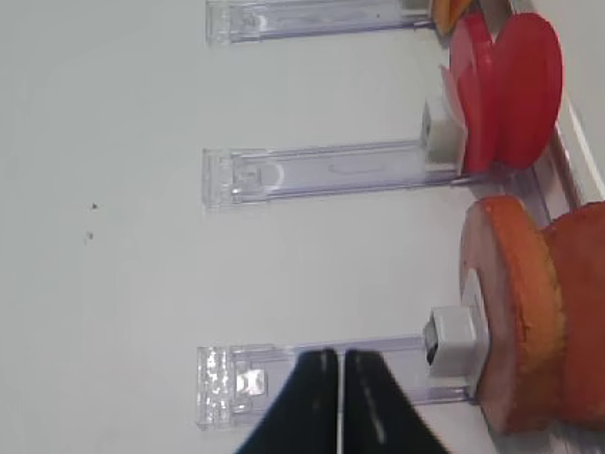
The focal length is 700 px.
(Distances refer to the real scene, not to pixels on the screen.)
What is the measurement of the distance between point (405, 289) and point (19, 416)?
0.195 m

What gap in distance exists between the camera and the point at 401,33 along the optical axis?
47.0 cm

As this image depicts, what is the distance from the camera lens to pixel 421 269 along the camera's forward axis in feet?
1.204

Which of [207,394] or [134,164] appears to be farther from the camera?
[134,164]

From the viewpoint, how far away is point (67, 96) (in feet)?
1.499

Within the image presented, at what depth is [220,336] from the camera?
35.2 centimetres

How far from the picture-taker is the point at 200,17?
493mm

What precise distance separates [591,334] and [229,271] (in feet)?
0.599

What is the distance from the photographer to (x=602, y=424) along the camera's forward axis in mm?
275

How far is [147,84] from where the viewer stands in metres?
0.459

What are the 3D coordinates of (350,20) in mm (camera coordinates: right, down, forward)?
(33, -142, 479)

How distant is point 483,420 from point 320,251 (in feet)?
0.393

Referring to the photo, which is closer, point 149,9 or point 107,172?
point 107,172

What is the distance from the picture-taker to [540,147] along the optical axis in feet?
1.140

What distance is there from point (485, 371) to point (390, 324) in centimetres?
6.8

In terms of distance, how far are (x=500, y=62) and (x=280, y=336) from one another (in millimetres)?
176

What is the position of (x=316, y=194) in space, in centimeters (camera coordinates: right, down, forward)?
(0.8, -1.8, 39.9)

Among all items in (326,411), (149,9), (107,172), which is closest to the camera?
(326,411)

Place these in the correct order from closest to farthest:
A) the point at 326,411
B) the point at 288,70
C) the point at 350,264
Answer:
the point at 326,411
the point at 350,264
the point at 288,70

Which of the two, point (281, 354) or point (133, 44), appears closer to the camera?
point (281, 354)

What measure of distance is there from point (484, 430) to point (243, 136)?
0.219 meters

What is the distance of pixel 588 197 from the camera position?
381 millimetres

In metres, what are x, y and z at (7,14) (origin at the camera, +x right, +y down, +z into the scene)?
(-0.209, -0.151, 0.509)
